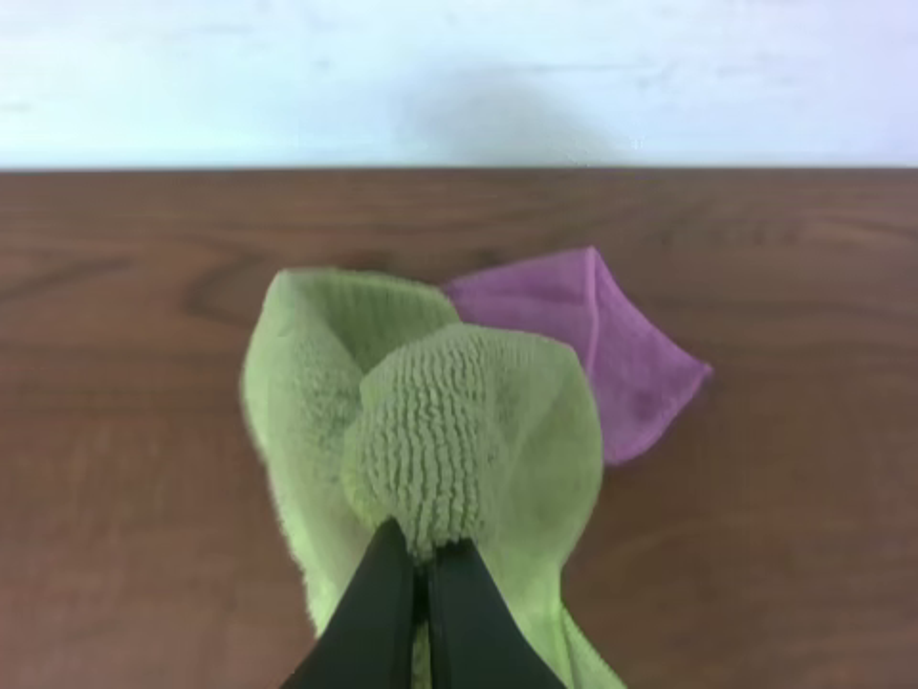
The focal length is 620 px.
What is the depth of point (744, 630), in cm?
28.7
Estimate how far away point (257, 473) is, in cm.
30.3
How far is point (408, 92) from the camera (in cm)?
37.3
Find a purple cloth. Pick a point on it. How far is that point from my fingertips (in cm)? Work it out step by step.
Where the fingertips would meet: at (409, 569), depth ≈ 9.5 cm
Purple cloth: at (551, 295), depth ≈ 32.0 cm
Forward = object depth − fingertip depth = 32.0 − 9.5 = 22.5 cm
Right of the fingertips ≈ 7.3 cm
Down from the fingertips ≈ -5.9 cm
Total distance = √(forward² + right² + down²) = √(22.5² + 7.3² + (-5.9)²) = 24.4 cm
